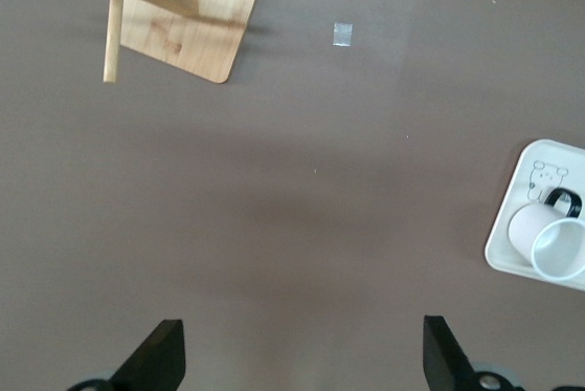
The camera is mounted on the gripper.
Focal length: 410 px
Calculate the distance from the black handle located at (x=576, y=202) to the cup located at (x=555, y=241). Tell me briefly.
Answer: Around 2.9 inches.
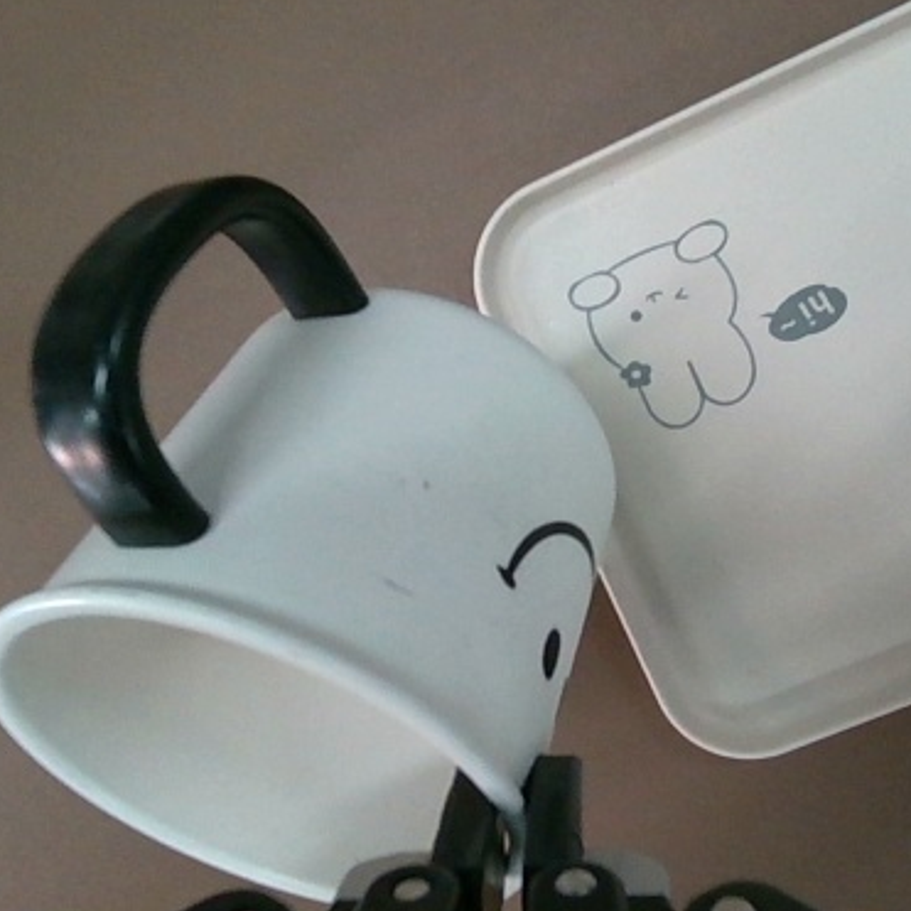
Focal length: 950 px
Calculate the distance from the black handle located at (x=89, y=406) to the white smiley mug located at (x=317, y=607). Tell me briefly.
Answer: Around 1.4 inches.
